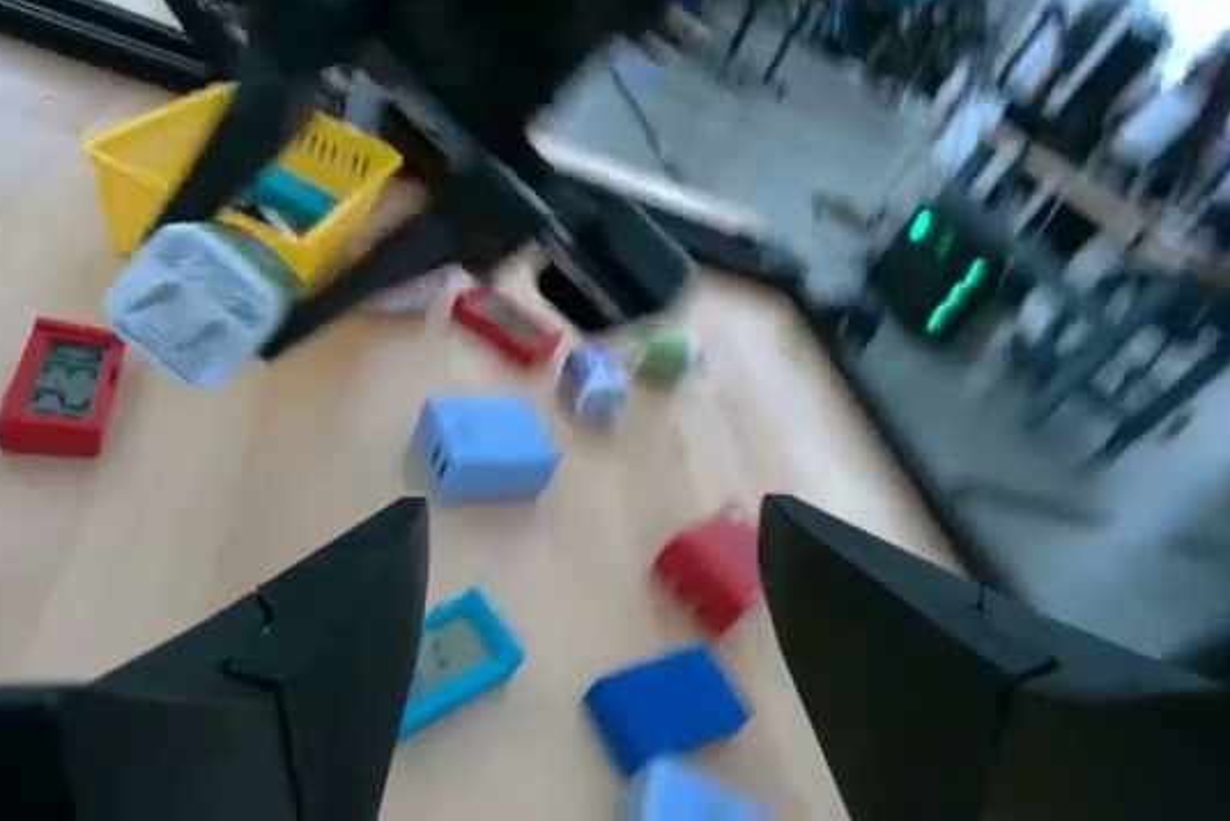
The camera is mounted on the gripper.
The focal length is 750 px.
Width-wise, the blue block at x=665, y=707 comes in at 0.03 m.
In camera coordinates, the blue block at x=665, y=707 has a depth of 0.29 m.
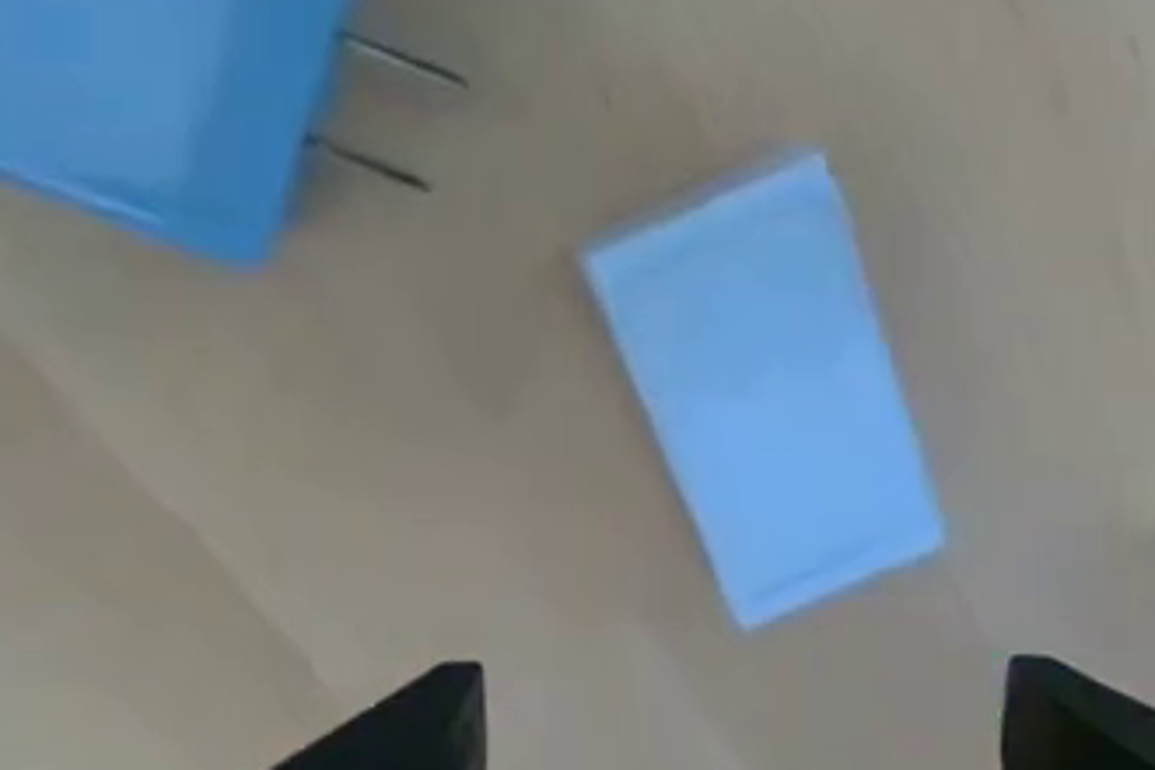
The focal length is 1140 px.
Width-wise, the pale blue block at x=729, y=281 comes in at 0.03 m.
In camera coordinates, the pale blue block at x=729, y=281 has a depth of 0.15 m.
